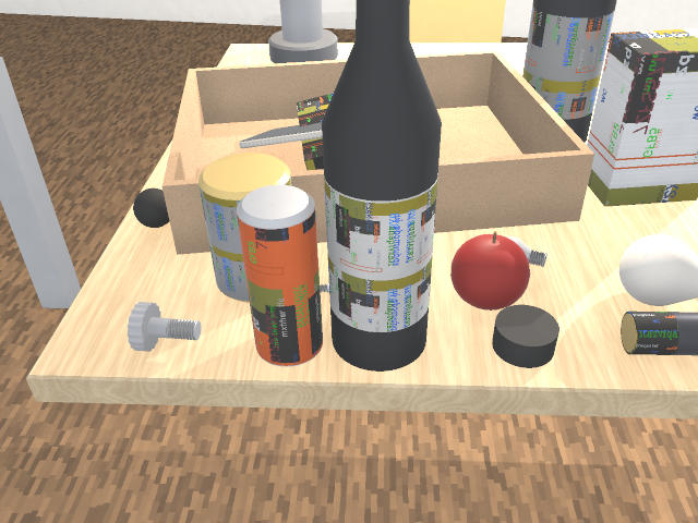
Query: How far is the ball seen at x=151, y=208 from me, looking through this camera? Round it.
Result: About 0.63m.
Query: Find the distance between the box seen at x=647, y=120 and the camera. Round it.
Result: About 0.62m.
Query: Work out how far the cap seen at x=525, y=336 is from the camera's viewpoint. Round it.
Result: About 0.49m.
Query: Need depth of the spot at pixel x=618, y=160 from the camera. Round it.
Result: About 0.64m.
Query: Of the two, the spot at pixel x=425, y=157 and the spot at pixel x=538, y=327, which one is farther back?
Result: The spot at pixel x=538, y=327.
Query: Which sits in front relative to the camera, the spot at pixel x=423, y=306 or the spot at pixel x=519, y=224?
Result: The spot at pixel x=423, y=306.
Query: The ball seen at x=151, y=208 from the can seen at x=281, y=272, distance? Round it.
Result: About 0.25m.
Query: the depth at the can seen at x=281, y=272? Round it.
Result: About 0.44m.
